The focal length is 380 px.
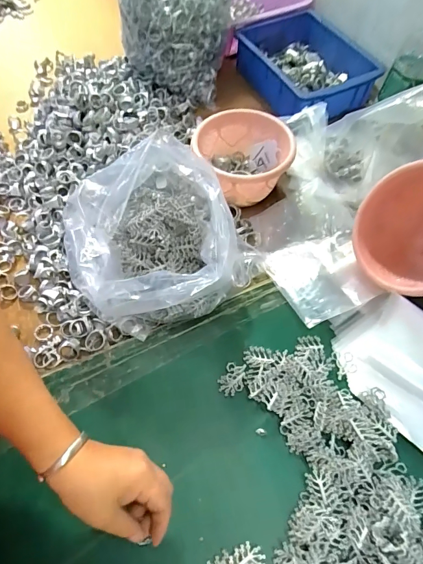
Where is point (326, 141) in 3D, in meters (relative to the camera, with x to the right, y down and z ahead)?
(0.175, -0.212, 0.609)

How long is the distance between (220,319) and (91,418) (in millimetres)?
199

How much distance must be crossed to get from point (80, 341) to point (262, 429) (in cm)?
25.2

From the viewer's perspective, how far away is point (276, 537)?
1.198 ft

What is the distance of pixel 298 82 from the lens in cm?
76.4

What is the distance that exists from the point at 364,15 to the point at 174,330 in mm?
669

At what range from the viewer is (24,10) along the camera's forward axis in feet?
3.371

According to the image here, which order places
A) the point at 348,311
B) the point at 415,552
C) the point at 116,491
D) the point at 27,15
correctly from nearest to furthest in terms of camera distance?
the point at 116,491
the point at 415,552
the point at 348,311
the point at 27,15

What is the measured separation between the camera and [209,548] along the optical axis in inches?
14.09

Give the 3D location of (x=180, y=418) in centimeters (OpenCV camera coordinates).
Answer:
(-3.6, 15.8, 42.2)

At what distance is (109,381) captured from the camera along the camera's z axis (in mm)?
441

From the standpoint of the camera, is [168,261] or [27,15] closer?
[168,261]

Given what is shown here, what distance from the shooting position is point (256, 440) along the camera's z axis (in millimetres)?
415

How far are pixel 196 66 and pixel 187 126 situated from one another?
11.1cm

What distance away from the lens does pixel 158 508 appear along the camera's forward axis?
31.3 centimetres

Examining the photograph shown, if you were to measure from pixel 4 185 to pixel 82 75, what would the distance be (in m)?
0.320

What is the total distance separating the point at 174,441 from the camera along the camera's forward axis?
0.409 metres

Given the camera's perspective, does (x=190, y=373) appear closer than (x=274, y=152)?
Yes

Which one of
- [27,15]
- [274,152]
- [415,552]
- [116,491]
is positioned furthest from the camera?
[27,15]

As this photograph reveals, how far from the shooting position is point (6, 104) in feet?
2.624

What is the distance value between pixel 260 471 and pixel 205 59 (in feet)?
2.235

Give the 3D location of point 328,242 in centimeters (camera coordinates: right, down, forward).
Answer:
(16.5, -5.4, 55.4)

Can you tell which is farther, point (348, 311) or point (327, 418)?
point (348, 311)
